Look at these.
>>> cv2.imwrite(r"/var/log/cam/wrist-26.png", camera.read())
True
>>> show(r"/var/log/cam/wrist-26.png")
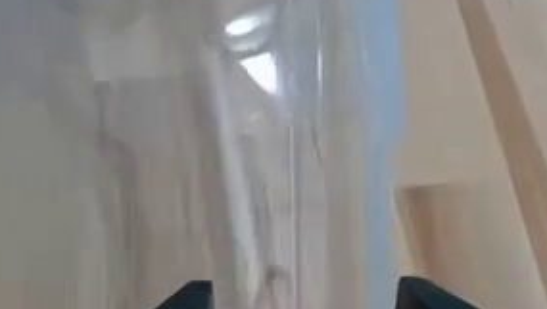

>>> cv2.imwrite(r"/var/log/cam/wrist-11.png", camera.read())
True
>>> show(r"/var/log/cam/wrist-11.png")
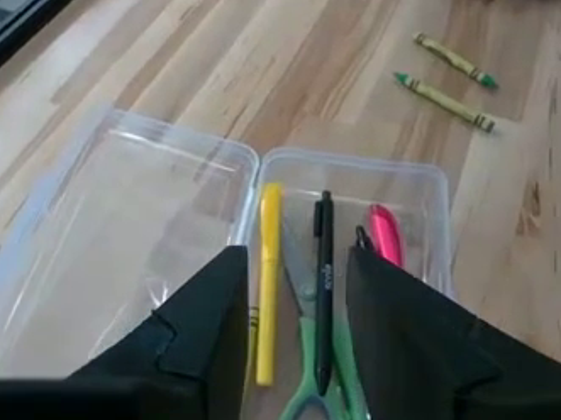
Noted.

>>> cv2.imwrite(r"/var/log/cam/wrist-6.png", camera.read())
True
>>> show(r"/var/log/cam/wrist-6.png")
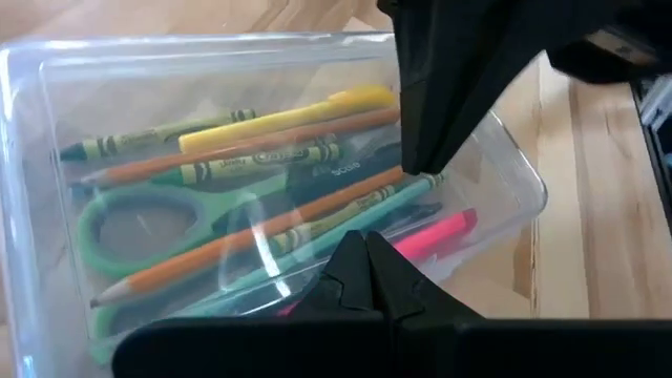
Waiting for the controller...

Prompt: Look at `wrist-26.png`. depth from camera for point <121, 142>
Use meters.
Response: 0.182

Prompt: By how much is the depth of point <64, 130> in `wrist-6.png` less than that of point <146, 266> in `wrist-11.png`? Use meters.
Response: 0.216

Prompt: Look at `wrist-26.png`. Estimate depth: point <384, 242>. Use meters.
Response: 0.191

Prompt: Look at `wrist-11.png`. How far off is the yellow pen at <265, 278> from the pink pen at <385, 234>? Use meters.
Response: 0.090

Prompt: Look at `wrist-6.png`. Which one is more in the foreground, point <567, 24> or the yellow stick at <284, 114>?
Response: point <567, 24>

